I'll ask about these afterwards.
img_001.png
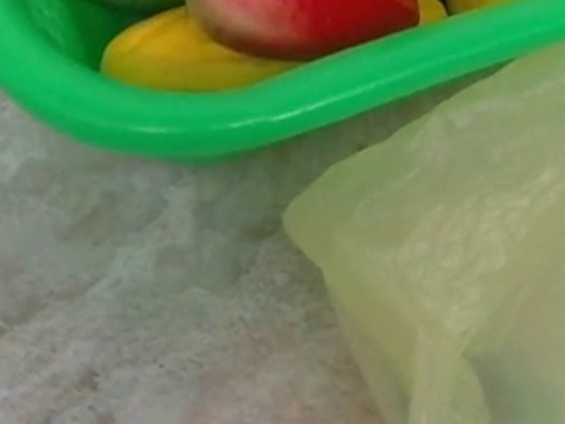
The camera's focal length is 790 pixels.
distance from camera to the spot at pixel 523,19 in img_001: 20.7 cm
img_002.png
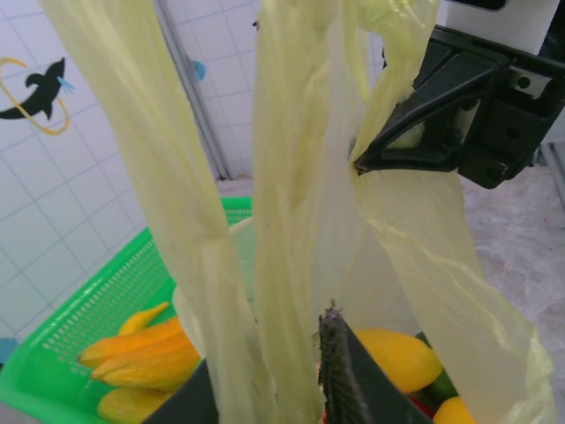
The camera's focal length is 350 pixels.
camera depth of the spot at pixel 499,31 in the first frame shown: 20.5 cm
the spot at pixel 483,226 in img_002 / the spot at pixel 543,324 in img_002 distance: 17.6 cm
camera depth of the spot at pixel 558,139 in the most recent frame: 63.0 cm
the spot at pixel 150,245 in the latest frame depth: 56.3 cm
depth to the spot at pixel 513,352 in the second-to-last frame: 27.3 cm
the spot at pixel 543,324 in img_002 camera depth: 36.1 cm
